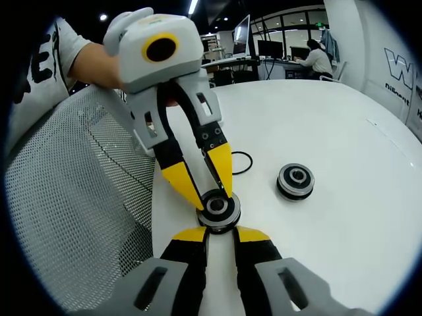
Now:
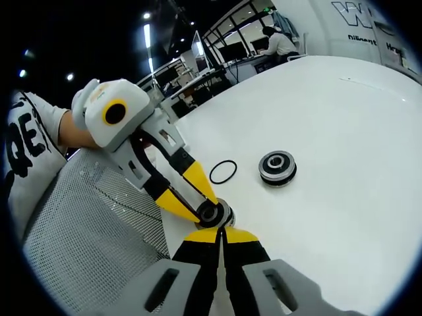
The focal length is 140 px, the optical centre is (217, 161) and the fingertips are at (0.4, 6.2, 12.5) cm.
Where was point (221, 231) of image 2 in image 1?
[229, 229]
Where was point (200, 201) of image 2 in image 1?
[209, 188]
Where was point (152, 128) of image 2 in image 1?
[190, 87]
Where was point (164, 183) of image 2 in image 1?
[178, 152]
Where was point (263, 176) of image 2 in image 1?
[280, 184]
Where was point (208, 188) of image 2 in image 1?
[229, 177]
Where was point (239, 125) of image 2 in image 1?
[263, 121]
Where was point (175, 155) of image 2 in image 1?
[205, 127]
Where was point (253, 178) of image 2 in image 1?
[267, 182]
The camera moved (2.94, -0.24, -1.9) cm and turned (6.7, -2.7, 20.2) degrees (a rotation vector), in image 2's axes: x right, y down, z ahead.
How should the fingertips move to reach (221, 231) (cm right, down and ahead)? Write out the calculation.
In image 1: (229, 229)
Lens distortion: too large to triangulate
Depth by eye ≈ 10.3 cm
Right of the camera ≈ 0.3 cm
Down from the camera ≈ 5.7 cm
Offset = (right, down, depth) − fingertips = (0.3, 5.7, 10.3) − (0.4, 6.2, 12.5) = (-0.1, -0.5, -2.2) cm
Is that point where the fingertips would close? yes
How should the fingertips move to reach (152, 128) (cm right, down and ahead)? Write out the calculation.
In image 1: (190, 87)
Lens distortion: large, but it mostly cancels out here
Corrected for the turn = (190, 87) rotated by (-6.7, 2.7, -20.2) degrees = (178, 119)
Disparity in x = 178 − 152 = 26 px
Pixels from centre = 178 − 217 = -39 px
Depth = (focal length × move right − pixels from centre × move ahead) ÷ disparity = (140 × 2.94 − (-39) × (-1.9)) ÷ 26 = (411.6 − 74.1) ÷ 26 = 337.5 ÷ 26 = 13.0 cm
Right of the camera ≈ -6.7 cm
Down from the camera ≈ -3.4 cm
Offset = (right, down, depth) − fingertips = (-6.7, -3.4, 13.0) − (0.4, 6.2, 12.5) = (-7.1, -9.6, 0.5) cm
Is that point where the fingertips would close? no
